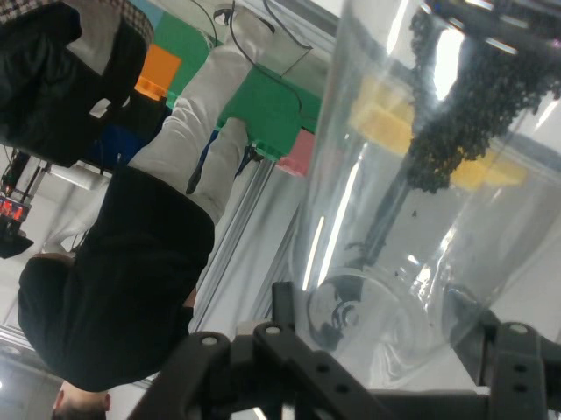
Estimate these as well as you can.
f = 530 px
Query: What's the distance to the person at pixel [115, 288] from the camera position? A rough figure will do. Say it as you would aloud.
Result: one hundred forty centimetres
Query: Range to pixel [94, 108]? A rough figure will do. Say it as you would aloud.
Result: one hundred forty centimetres
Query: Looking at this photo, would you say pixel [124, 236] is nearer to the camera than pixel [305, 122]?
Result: yes
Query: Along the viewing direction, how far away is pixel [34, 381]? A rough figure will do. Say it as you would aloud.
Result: three hundred sixty centimetres
